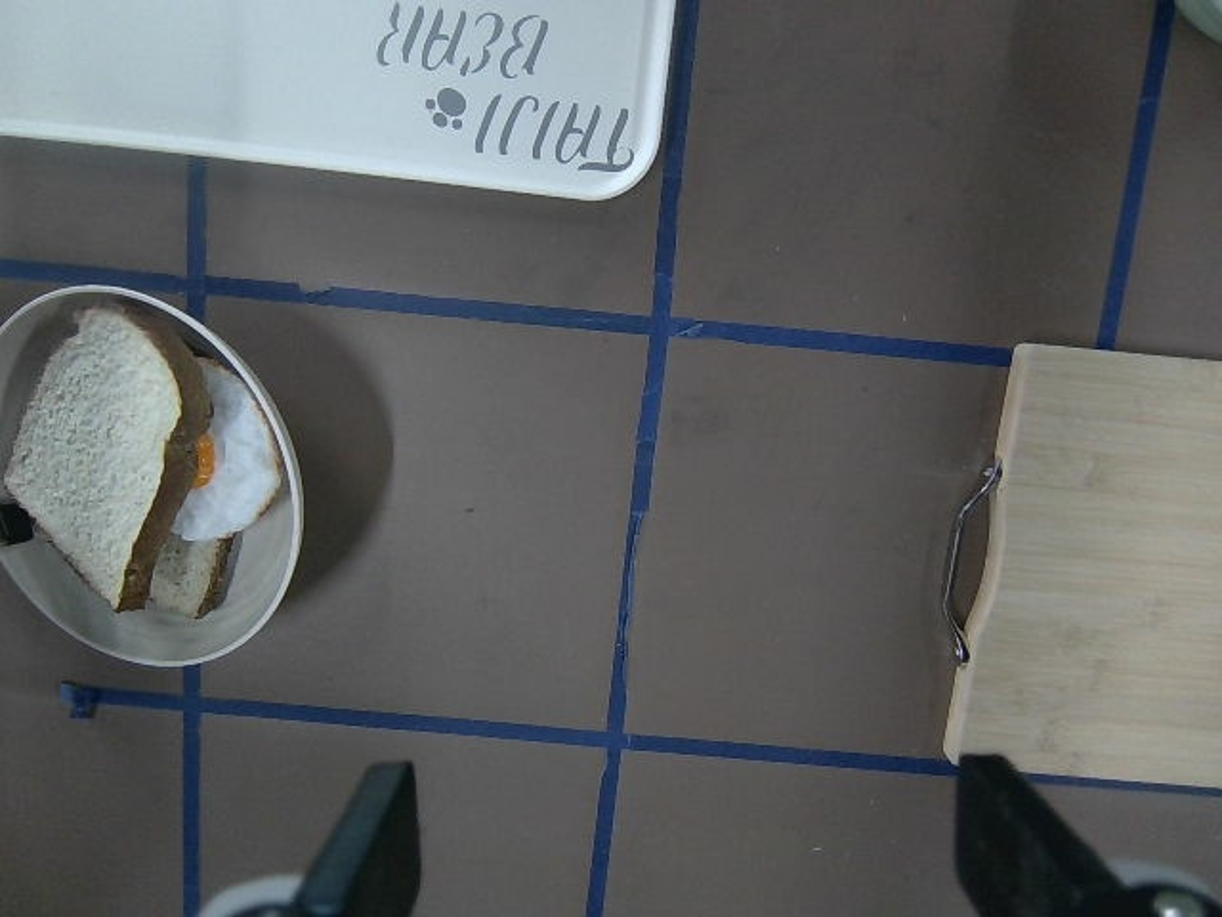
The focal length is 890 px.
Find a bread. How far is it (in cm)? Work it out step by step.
Pixel: (100, 472)
Endpoints: (66, 556), (157, 320)
Size in the image = sqrt((157 - 66)**2 + (556 - 320)**2) = 253 px
Physical size ~ 13.1 cm
Distance from the camera = focal length * physical size / size in the image = 890 * 13.1 / 253 = 46.1 cm
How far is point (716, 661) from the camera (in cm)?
50.0
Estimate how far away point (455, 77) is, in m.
0.441
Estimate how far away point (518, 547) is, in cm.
48.7
